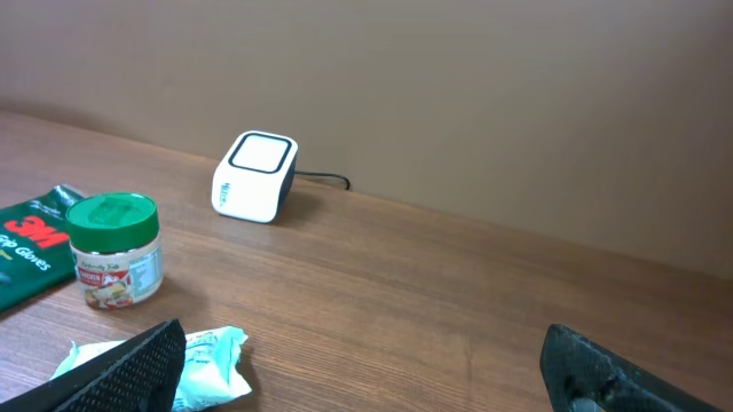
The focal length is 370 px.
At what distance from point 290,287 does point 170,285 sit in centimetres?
11.6

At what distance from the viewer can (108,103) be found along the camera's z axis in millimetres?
669

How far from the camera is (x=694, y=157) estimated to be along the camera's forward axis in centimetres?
52.6

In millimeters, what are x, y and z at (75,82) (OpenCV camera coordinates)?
(-520, -220, 664)

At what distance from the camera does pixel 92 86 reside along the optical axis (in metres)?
0.661

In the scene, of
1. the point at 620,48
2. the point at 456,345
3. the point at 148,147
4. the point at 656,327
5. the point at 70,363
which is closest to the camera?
the point at 70,363

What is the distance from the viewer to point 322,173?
64.7 centimetres

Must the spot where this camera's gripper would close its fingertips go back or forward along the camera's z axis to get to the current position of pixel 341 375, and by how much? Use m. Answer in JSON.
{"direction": "forward", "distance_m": 0.208}

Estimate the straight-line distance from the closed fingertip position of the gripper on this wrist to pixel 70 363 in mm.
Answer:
264

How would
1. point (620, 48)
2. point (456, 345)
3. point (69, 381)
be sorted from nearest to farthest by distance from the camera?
1. point (69, 381)
2. point (456, 345)
3. point (620, 48)

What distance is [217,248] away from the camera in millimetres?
429

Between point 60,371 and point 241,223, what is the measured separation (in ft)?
0.844

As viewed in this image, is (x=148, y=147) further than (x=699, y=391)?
Yes

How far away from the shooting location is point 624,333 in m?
0.415

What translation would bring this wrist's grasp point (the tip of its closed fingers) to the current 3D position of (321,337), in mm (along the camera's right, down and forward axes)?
(-38, 85, 242)

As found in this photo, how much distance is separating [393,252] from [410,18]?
32.7 cm

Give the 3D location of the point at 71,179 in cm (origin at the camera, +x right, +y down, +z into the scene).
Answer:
(-40.8, -3.6, 51.6)

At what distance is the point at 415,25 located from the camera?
0.523 m

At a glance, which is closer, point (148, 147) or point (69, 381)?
point (69, 381)

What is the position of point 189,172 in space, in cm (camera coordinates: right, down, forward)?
(-28.1, -5.3, 60.0)

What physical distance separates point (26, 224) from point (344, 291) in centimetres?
33.0

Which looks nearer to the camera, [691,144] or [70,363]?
[70,363]

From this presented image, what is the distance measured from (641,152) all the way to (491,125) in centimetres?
21.8

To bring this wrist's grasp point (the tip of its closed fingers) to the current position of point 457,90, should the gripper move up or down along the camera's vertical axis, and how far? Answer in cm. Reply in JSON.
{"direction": "up", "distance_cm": 20.3}

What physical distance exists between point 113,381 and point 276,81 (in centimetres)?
58.2

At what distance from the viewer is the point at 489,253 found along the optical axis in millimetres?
530

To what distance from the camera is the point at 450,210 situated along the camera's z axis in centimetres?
63.0
